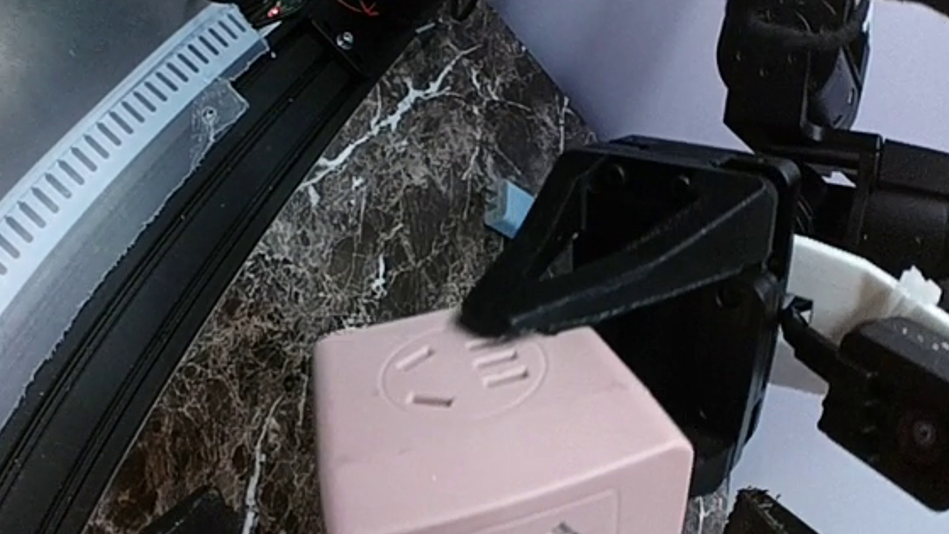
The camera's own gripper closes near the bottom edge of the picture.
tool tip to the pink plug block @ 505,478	2 cm.
